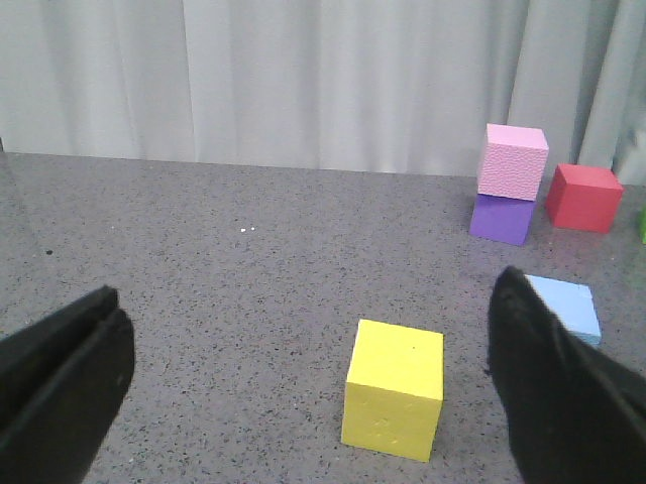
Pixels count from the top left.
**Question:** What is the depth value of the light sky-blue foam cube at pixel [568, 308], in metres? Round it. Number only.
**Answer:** 0.38

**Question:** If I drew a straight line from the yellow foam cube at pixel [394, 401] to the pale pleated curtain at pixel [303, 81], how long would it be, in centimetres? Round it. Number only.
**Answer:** 48

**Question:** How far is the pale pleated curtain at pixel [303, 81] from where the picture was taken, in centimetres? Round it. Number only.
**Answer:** 68

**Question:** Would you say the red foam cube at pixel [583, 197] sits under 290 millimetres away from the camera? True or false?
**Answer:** false

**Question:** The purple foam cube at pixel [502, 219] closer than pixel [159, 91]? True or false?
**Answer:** true

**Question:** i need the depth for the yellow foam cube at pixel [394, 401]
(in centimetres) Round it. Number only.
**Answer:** 31

